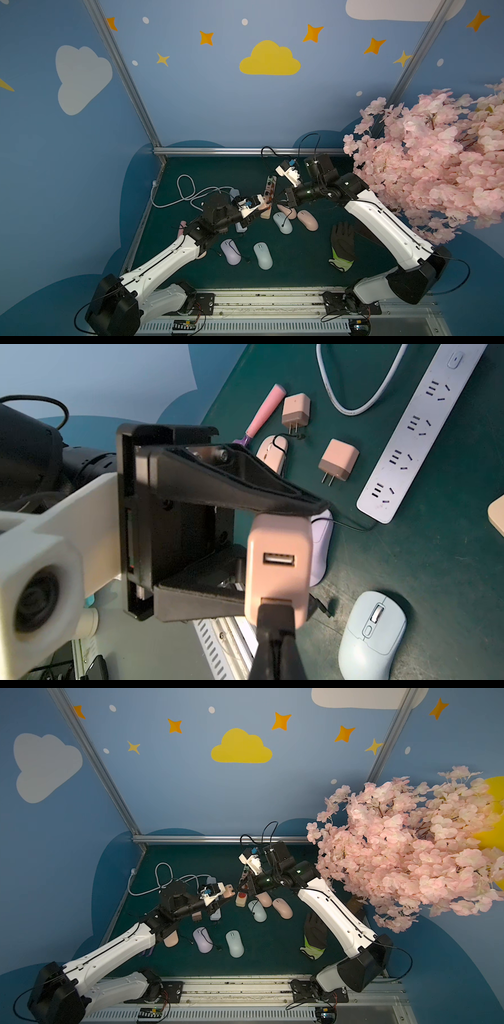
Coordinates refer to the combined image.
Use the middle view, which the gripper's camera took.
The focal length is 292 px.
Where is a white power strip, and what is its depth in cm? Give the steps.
Position in the image: (427, 422)
Edge pixels: (405, 410), (440, 430)
Apparent span = √((440 - 405)² + (430 - 410)²) = 40 px
Actual span ≈ 4.5 cm
Distance from the camera = focal length · actual span / apparent span = 292 · 4.5 / 40 = 32.9 cm
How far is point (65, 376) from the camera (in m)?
0.571
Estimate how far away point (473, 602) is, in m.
0.303
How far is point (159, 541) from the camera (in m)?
0.145
